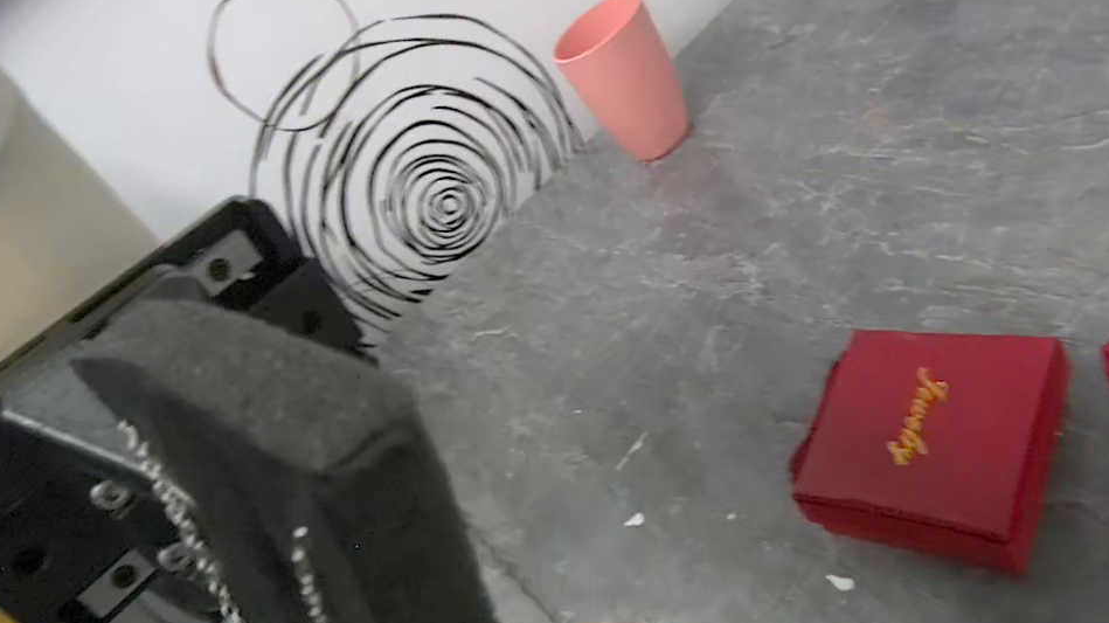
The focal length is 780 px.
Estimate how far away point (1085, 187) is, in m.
0.385
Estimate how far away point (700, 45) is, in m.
0.718
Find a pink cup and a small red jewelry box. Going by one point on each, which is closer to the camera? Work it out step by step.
Pink cup: pixel (611, 56), depth ≈ 56.1 cm
Small red jewelry box: pixel (923, 461), depth ≈ 30.4 cm
Compare the depths: 30.4 < 56.1
Answer: small red jewelry box
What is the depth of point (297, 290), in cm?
20.8
